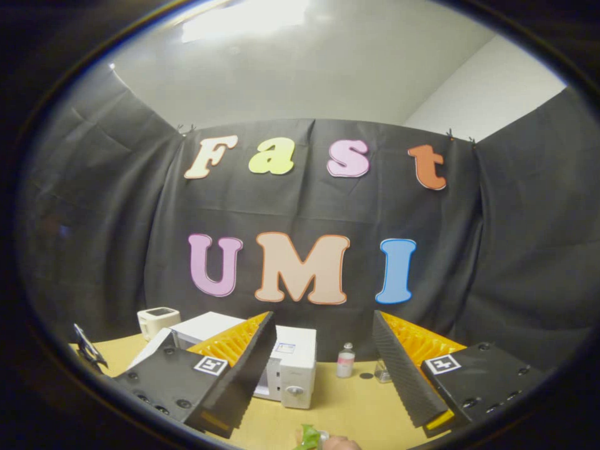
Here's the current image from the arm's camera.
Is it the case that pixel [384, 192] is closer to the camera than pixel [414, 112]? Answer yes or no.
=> Yes
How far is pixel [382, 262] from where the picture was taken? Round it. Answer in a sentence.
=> That's 73 cm.
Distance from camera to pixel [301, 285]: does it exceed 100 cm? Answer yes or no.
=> No
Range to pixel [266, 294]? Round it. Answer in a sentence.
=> The depth is 73 cm.
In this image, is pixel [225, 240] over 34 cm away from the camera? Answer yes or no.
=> Yes
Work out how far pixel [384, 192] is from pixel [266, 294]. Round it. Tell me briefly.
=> Just about 68 cm.
